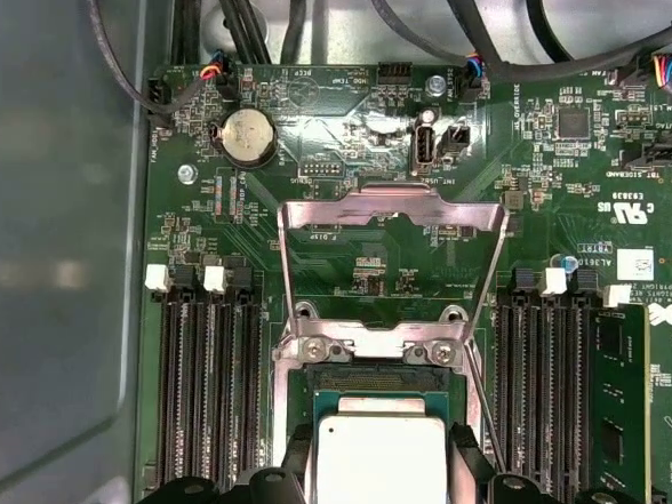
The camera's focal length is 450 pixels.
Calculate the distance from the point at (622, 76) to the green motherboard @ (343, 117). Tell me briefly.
About 10.5 cm, straight-line.

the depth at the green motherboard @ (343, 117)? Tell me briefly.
Looks like 17.4 cm.

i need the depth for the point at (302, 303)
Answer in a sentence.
It's about 16.9 cm away.

